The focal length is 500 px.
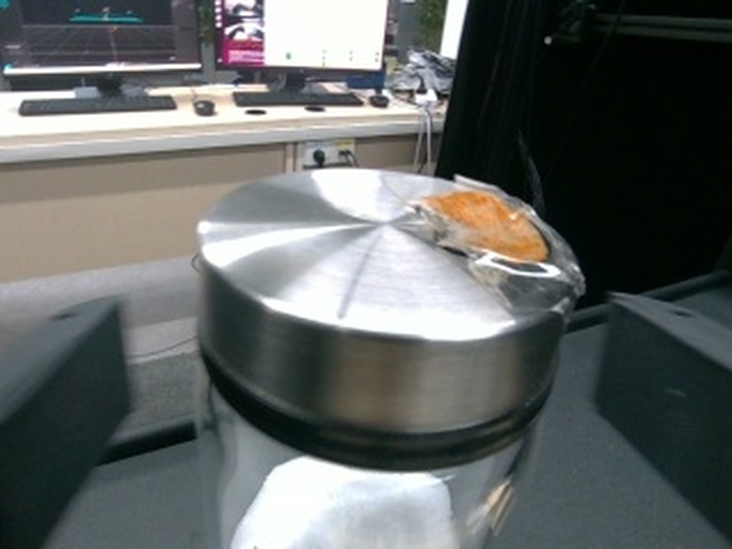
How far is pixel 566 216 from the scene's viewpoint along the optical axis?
1.387 m

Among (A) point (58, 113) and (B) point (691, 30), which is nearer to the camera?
(B) point (691, 30)

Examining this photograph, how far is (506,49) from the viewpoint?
122.5cm

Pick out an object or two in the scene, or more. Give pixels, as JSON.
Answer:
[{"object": "steel lid", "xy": [385, 332]}]

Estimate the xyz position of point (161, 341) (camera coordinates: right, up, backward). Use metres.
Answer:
(-0.748, -0.247, -1.752)

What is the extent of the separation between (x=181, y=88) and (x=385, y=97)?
766 millimetres

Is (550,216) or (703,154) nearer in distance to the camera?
(703,154)

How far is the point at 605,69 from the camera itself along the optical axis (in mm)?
1222

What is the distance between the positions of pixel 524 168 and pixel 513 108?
0.655 ft

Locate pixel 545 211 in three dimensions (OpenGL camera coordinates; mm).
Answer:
(503, 178, -1457)

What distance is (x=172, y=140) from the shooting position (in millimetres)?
1396

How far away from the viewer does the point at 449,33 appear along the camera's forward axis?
2.141m

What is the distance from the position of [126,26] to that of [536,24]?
4.442 feet

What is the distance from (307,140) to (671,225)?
1.020 m

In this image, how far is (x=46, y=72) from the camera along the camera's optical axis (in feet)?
5.287

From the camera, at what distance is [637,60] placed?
115.3 cm

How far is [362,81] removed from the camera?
195.1 centimetres
